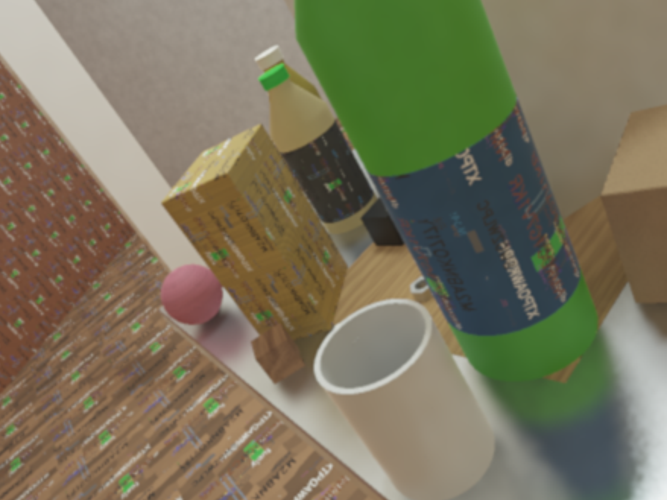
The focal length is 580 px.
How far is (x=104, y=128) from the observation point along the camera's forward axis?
162.0cm

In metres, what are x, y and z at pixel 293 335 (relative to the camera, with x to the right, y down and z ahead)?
(-0.036, 0.076, 0.510)

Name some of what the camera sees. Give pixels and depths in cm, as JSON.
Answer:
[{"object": "block", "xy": [277, 353], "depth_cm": 46.5}, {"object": "bottle", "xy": [316, 152], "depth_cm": 59.7}, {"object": "box", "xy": [260, 234], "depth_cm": 45.4}]

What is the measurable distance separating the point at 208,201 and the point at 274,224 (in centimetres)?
5.6

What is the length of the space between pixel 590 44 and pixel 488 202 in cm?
20.6

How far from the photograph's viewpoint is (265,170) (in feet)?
1.582

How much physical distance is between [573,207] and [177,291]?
1.263 feet

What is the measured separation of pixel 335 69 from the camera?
27.1cm

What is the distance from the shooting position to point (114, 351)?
270.2cm

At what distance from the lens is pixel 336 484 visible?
1394mm

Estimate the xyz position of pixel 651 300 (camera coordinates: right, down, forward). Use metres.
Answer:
(0.191, 0.031, 0.350)

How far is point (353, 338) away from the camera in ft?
1.090

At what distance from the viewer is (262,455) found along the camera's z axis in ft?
5.283

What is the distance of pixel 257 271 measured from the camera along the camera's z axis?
476 millimetres
